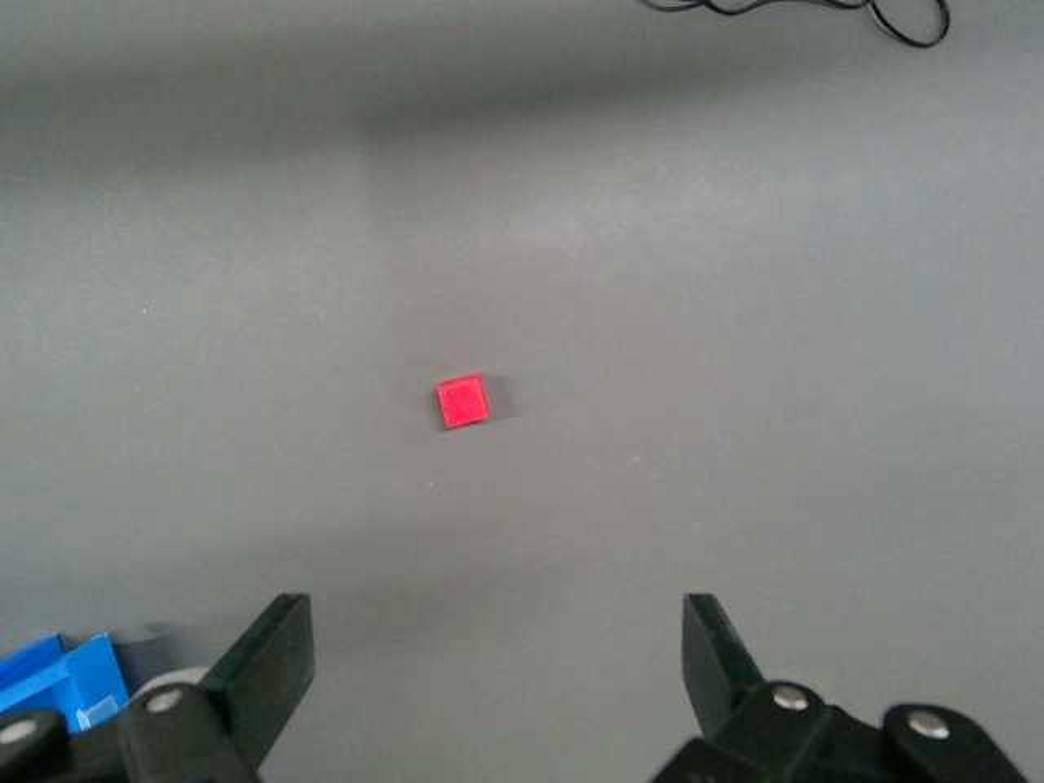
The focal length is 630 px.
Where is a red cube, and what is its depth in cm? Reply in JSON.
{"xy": [462, 395], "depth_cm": 55.9}
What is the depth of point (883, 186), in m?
0.57
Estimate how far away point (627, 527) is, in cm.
59.5
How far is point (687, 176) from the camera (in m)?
0.56
